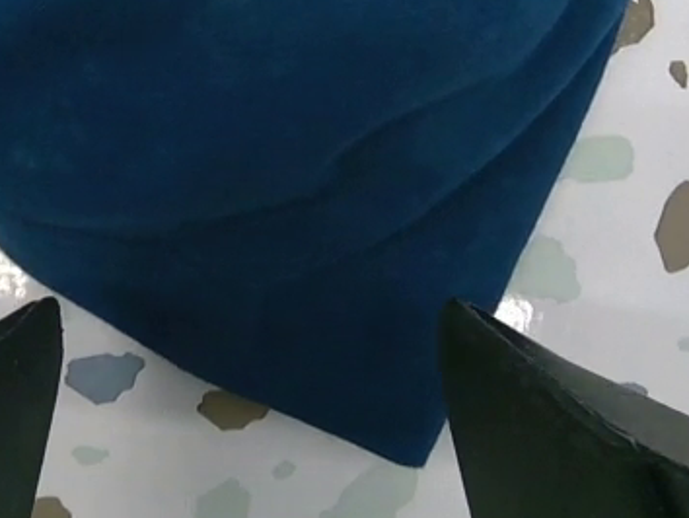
What's the distance from my viewpoint to the surface at (74, 495)?
About 18.1 centimetres from the camera.
Tell me how far into the scene the surface at (520, 271) sits, measured from the camera.
Estimated at 17.9 centimetres.
In this image, is the surface at (43, 419) over 8 centimetres away from the camera?
yes
Could you figure out which of the surface at (355, 53) and the surface at (643, 88) is farther away?
The surface at (643, 88) sits farther back.
